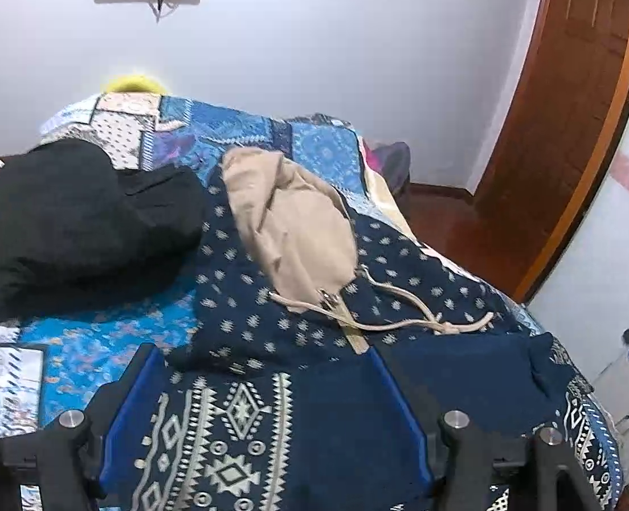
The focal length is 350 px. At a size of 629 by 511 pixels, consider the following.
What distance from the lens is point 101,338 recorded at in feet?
1.014

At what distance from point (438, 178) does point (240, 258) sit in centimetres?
212.9

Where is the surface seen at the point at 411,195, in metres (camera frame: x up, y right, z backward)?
(0.373, 0.617, -2.133)

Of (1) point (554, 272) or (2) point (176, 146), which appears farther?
(1) point (554, 272)

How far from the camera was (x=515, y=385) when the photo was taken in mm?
273

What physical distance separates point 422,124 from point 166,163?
170.4cm

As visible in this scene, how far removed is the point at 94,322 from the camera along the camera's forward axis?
0.319 metres

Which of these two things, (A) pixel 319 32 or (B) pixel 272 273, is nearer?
(B) pixel 272 273

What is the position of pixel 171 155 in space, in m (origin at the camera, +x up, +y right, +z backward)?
(0.165, -0.230, -0.522)

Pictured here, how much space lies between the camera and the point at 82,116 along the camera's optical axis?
49.9 centimetres

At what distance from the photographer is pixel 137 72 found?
3.675ft

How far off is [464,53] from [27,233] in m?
2.105

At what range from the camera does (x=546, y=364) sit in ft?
1.040

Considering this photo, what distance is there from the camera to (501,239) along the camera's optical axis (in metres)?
2.055

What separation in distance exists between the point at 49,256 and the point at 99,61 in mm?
1213

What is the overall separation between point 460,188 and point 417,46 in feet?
3.694

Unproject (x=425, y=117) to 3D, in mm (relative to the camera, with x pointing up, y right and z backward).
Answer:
(777, 651, -1827)

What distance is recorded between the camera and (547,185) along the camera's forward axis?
66.74 inches

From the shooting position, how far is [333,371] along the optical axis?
28.3cm

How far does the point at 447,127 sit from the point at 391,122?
434 mm

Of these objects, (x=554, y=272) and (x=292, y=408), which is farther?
(x=554, y=272)

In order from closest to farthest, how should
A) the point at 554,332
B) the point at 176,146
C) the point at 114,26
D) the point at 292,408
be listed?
1. the point at 292,408
2. the point at 176,146
3. the point at 114,26
4. the point at 554,332

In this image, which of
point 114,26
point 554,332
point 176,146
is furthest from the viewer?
point 554,332
